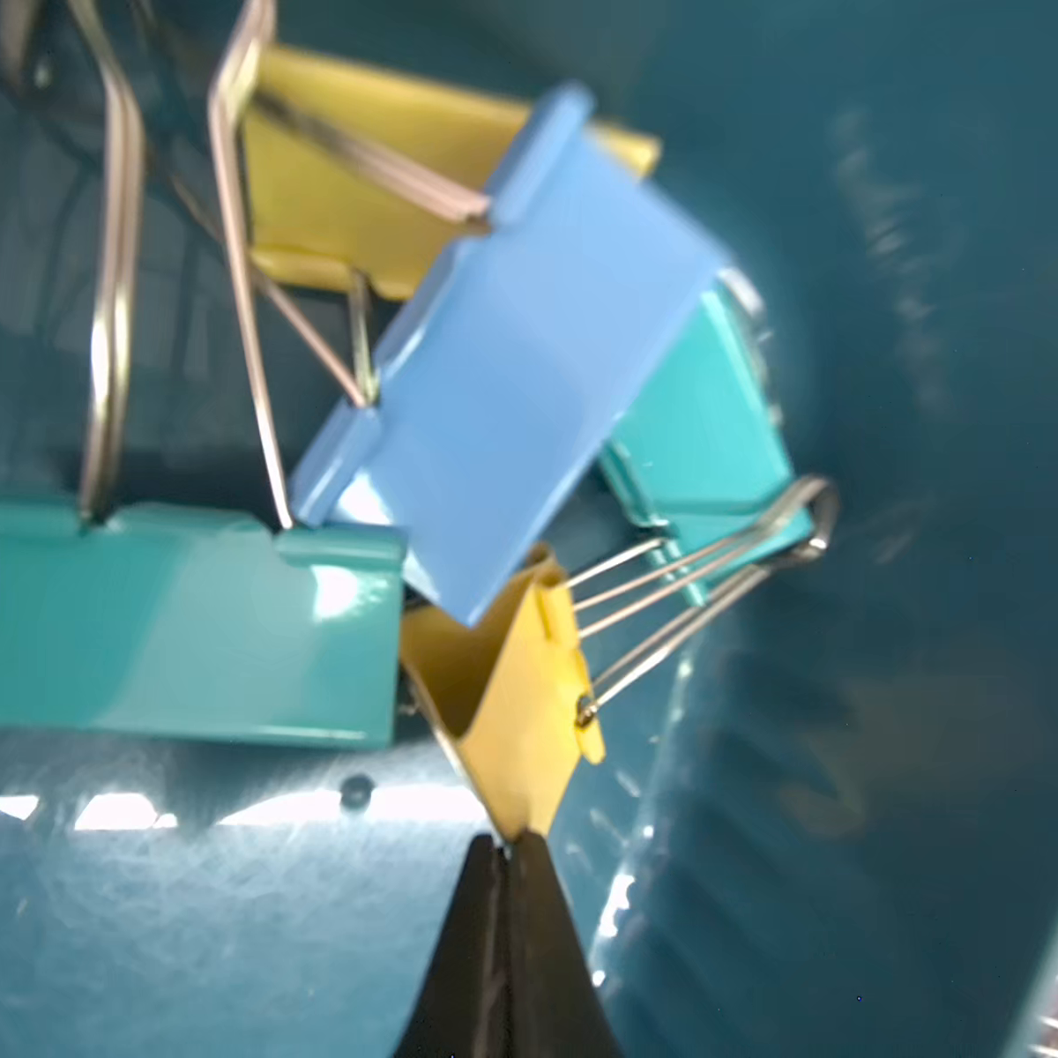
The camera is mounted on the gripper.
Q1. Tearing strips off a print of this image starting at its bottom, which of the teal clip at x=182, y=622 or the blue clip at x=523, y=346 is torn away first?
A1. The teal clip

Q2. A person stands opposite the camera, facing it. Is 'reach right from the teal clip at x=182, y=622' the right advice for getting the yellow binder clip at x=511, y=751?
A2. No

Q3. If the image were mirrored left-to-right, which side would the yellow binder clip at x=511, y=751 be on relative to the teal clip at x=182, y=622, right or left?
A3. Left

